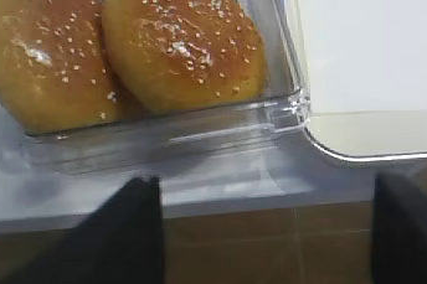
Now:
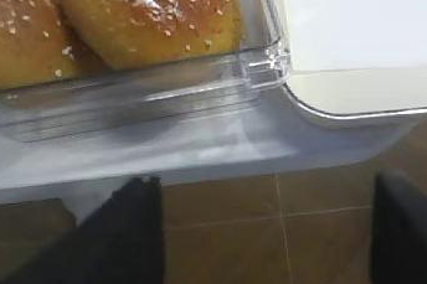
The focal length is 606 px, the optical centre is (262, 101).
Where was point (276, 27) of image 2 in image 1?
[297, 75]
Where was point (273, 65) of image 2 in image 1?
[295, 111]
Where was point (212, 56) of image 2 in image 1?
[240, 103]
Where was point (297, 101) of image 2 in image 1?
[316, 143]
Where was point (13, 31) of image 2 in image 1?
[65, 80]
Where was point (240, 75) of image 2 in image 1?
[264, 119]
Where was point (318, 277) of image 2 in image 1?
out of view
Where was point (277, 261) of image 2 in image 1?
[292, 281]
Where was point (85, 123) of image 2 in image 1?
[123, 159]
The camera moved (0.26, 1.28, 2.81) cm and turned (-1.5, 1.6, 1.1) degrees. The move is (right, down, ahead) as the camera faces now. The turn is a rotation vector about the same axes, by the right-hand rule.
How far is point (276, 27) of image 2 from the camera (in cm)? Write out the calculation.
Same point in image 1: (297, 75)
Lens distortion: small
Corrected for the turn = (297, 75) rotated by (1.5, -1.6, -1.1) degrees = (279, 59)
Parallax in y = 59 - 27 = 32 px
Pixels from centre = 59 - 101 = -42 px
Depth = (focal length * move down - pixels from centre * move ahead) / parallax = (606 * 1.28 - (-42) * 2.81) / 32 = (775.68 - (-118.02)) / 32 = 893.7 / 32 = 27.9 cm
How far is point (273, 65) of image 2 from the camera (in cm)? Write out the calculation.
Same point in image 1: (295, 111)
Lens distortion: small
Corrected for the turn = (295, 111) rotated by (1.5, -1.6, -1.1) degrees = (278, 95)
Parallax in y = 95 - 65 = 30 px
Pixels from centre = 95 - 101 = -6 px
Depth = (focal length * move down - pixels from centre * move ahead) / parallax = (606 * 1.28 - (-6) * 2.81) / 30 = (775.68 - (-16.86)) / 30 = 792.54 / 30 = 26.4 cm
